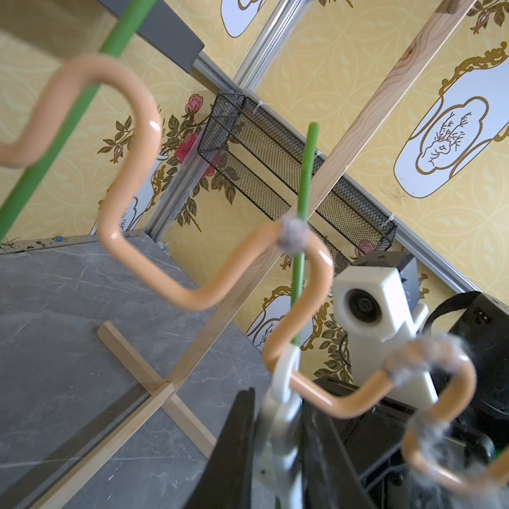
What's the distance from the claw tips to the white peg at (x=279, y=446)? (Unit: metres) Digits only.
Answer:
0.017
